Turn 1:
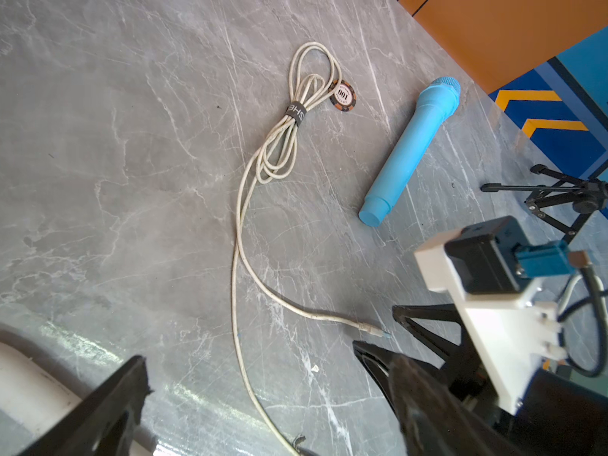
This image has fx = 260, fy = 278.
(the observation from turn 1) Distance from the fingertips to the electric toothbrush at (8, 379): 17.0 centimeters.
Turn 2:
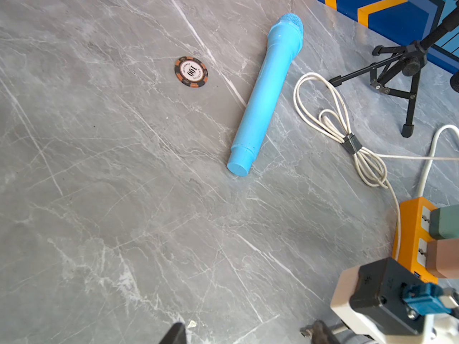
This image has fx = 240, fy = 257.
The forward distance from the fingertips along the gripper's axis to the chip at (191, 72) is 26.2 centimeters.
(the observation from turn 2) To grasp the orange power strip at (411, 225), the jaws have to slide right.
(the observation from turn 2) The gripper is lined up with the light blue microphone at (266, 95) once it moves 1.9 centimeters to the right and 6.0 centimeters up.
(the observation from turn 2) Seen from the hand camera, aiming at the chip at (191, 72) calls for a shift up.
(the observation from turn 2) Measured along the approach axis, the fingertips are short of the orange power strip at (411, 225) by 22.2 centimeters.
